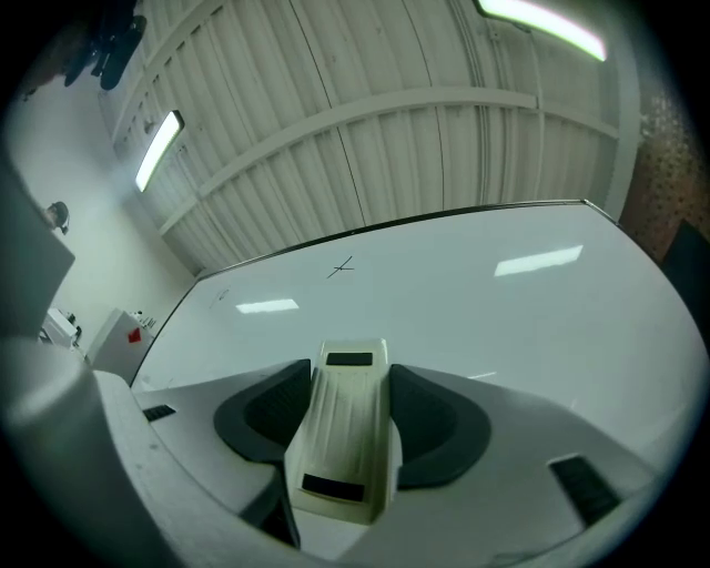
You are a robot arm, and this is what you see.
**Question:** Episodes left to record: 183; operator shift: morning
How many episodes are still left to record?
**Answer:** There are 183 episodes left to record.

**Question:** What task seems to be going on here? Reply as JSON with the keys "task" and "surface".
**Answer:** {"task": "possibly wiping or marking the board", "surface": "glossy white board"}

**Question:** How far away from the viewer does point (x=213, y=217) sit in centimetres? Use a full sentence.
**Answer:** The scene depth at point (x=213, y=217) is 151.6 centimeters.

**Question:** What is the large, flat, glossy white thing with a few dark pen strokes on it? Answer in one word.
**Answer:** Whiteboard

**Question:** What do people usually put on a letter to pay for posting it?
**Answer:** A postage stamp

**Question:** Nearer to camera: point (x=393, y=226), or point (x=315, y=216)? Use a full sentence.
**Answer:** Between point (x=393, y=226) and point (x=315, y=216), the lens is nearest to point (x=393, y=226).

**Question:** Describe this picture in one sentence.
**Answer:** A fisheye view from a gripper shows a cream-coloured piece between two dark pads in front of a glossy white board with a few dark marks, under a ribbed ceiling with bright lights.

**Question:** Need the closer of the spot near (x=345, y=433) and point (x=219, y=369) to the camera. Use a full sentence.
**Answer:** Looking at the spot near (x=345, y=433) and point (x=219, y=369), what sits nearer the lens is the spot near (x=345, y=433).

